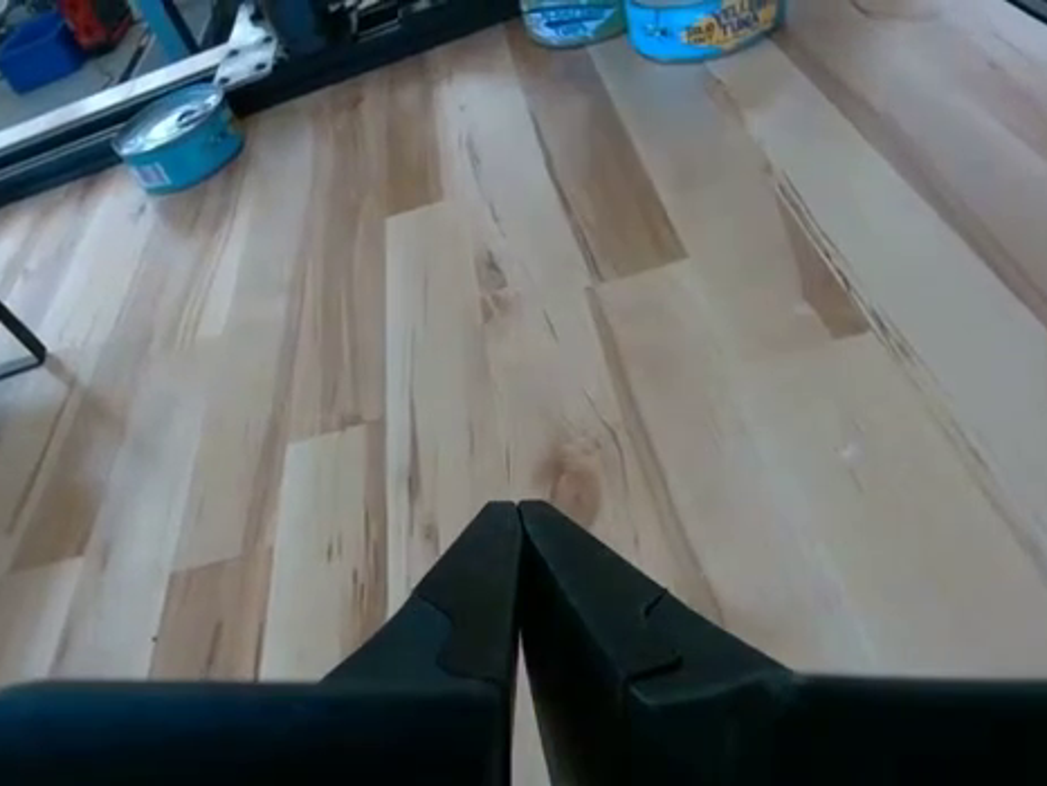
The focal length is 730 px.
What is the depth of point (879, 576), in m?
0.192
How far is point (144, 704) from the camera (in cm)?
3.5
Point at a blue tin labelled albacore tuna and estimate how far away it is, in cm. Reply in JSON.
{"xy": [178, 142], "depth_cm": 47.8}
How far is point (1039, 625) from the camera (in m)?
0.173
